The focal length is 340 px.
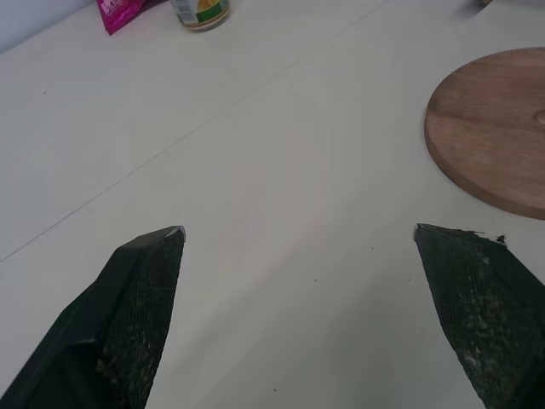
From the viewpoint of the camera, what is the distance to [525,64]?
0.237m

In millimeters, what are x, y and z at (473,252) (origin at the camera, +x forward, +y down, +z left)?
(73, 10, -44)

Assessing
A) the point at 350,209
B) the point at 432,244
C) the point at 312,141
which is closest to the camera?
the point at 432,244

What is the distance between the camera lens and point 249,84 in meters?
0.310

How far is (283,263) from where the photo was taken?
203mm

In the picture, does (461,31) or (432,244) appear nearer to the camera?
(432,244)

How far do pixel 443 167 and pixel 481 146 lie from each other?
0.027 m

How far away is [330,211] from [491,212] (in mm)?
93

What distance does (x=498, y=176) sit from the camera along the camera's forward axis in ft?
0.641

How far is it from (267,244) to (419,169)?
0.362ft

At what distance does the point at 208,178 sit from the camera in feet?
0.839

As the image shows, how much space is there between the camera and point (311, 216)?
0.218 meters

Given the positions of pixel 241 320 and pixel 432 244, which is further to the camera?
pixel 241 320

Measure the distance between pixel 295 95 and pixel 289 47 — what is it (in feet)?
0.244

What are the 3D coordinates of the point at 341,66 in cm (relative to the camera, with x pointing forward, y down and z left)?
(29.6, -12.4, -6.1)

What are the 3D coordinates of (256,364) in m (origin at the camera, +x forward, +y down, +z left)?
(0.165, 0.078, 0.008)

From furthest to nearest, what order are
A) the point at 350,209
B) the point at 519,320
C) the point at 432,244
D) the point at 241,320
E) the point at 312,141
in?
the point at 312,141 > the point at 350,209 > the point at 241,320 > the point at 432,244 > the point at 519,320

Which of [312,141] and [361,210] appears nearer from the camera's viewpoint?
[361,210]

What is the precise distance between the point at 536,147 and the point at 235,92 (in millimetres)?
231

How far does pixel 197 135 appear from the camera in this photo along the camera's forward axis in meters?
0.286

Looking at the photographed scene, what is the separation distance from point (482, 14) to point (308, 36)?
154 millimetres

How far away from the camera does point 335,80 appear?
0.287m

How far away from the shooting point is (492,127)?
0.702ft
